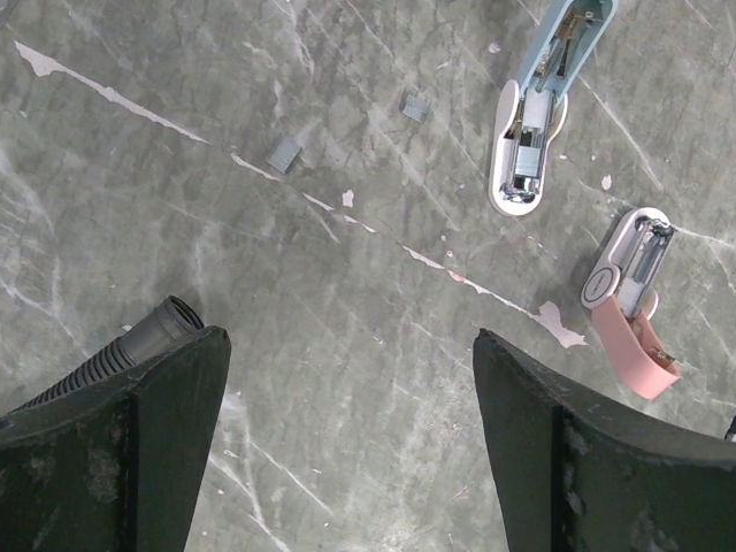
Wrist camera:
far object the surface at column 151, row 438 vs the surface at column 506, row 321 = surface at column 506, row 321
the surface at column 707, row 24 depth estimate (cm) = 27.5
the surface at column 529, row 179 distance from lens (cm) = 25.1
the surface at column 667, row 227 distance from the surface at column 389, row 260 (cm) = 14.8
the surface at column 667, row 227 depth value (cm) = 26.0
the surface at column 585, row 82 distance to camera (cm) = 26.8
